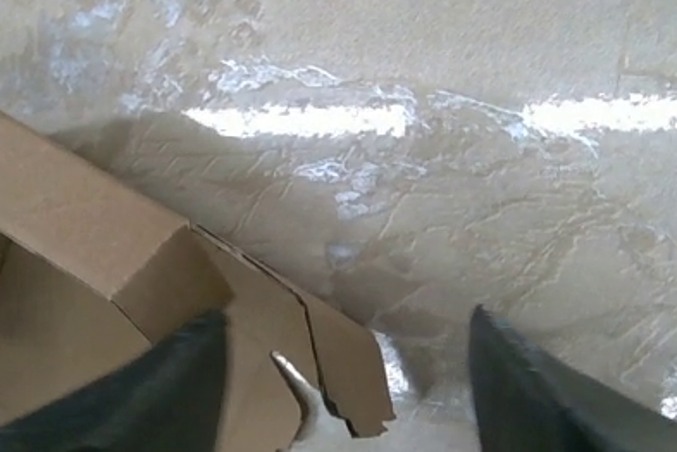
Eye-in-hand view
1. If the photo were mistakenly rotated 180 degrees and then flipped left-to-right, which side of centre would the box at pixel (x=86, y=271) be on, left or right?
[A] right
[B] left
[B] left
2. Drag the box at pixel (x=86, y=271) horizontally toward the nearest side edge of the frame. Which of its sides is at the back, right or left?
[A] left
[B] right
[B] right
